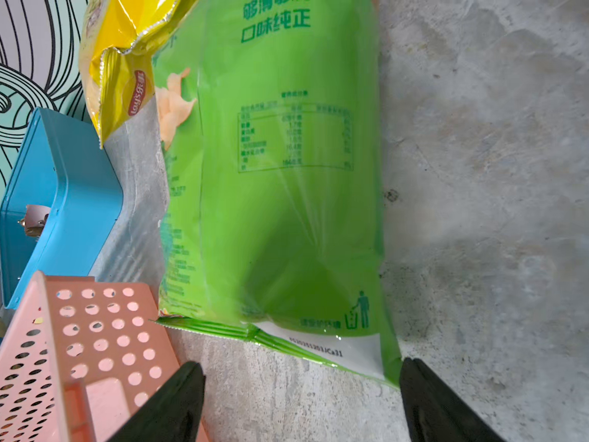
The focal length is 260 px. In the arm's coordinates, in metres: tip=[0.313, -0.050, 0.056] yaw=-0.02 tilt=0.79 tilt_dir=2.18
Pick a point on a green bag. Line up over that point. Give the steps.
Green bag: pixel (271, 230)
Where the gripper would land: (315, 362)
Error right in the picture ≈ -0.010 m
Error up in the picture ≈ 0.050 m
Picture right, in the arm's axes = (cos(yaw), sin(yaw)) = (cos(-0.02), sin(-0.02)) = (1.000, -0.020)
Picture up, in the arm's axes = (-sin(yaw), cos(yaw)) = (0.020, 1.000)
Move = error right × picture right + error up × picture up = -0.010 × (1.000, -0.020) + 0.050 × (0.020, 1.000) = (-0.009, 0.050) m
Goal = tip + move = (0.313, -0.050) + (-0.009, 0.050) = (0.304, 0.000) m
Distance to move = √((-0.009)² + 0.050²) = 0.051 m
Lined up before the move (within 0.02 m)? 0.051 ≥ 0.02, so no
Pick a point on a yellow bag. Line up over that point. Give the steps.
Yellow bag: pixel (128, 29)
Where the gripper would land: (315, 362)
Error right in the picture ≈ -0.147 m
Error up in the picture ≈ 0.201 m
Picture right, in the arm's axes = (cos(yaw), sin(yaw)) = (cos(-0.02), sin(-0.02)) = (1.000, -0.020)
Picture up, in the arm's axes = (-sin(yaw), cos(yaw)) = (0.020, 1.000)
Move = error right × picture right + error up × picture up = -0.147 × (1.000, -0.020) + 0.201 × (0.020, 1.000) = (-0.143, 0.204) m
Goal = tip + move = (0.313, -0.050) + (-0.143, 0.204) = (0.170, 0.154) m
Distance to move = √((-0.143)² + 0.204²) = 0.249 m
Lined up before the move (within 0.02 m)? 0.249 ≥ 0.02, so no
